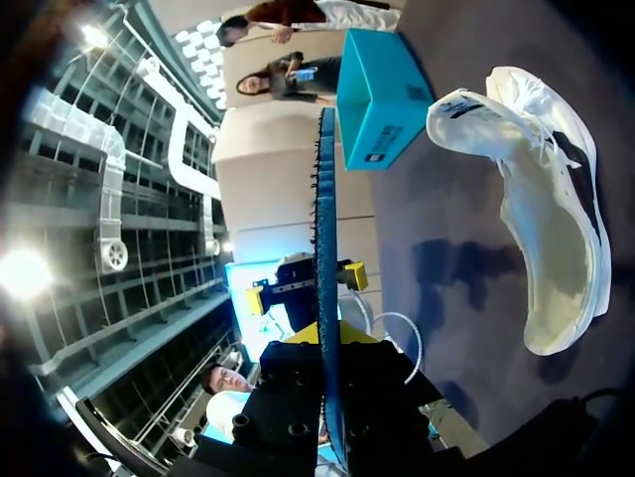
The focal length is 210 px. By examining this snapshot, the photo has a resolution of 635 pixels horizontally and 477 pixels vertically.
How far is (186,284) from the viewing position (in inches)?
200.47

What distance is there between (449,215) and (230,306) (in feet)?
24.563

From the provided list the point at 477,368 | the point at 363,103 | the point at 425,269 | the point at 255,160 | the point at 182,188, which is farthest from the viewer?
the point at 182,188

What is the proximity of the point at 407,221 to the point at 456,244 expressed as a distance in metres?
0.232

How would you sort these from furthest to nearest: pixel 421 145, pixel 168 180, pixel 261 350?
1. pixel 168 180
2. pixel 261 350
3. pixel 421 145

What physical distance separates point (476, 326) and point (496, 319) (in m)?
0.057

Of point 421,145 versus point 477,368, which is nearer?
point 477,368

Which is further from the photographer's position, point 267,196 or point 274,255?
point 274,255

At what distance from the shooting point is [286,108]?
1688mm

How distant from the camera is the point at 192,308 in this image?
4.944 meters

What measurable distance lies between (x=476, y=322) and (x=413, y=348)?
0.335 m

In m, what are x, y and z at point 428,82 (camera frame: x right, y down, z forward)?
(0.205, -0.342, 0.309)

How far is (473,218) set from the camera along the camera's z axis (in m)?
0.290

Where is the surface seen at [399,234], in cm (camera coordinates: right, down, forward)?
(21.5, -3.4, 63.8)

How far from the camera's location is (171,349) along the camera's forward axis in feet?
12.219

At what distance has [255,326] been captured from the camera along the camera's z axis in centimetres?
168.9

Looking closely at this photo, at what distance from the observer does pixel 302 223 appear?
1902mm

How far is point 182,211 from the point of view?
188.22 inches

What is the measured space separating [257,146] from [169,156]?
12.900 feet

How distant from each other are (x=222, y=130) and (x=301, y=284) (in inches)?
78.66

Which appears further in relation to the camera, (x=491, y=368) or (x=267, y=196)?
(x=267, y=196)

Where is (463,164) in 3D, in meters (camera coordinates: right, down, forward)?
(0.228, -0.138, 0.289)

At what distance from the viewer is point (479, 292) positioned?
28.5 centimetres
